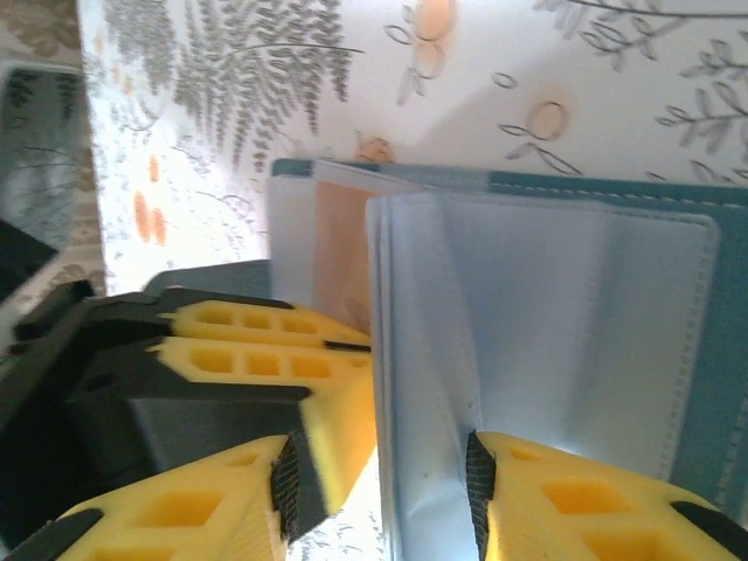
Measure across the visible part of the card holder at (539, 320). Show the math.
Physical size ≈ 6.4 cm
Opposite edges: (377, 378), (692, 365)
Size in the image = √((692 − 377)² + (378 − 365)²) = 315 px
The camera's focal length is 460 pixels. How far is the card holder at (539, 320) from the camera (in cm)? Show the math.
Depth = focal length × physical size ÷ size in the image = 460 × 6.4 ÷ 315 = 9.3 cm
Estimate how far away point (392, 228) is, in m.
0.101
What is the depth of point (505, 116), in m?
0.105
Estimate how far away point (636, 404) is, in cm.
9.2
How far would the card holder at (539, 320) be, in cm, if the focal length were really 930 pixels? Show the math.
Depth = focal length × physical size ÷ size in the image = 930 × 6.4 ÷ 315 = 18.9 cm
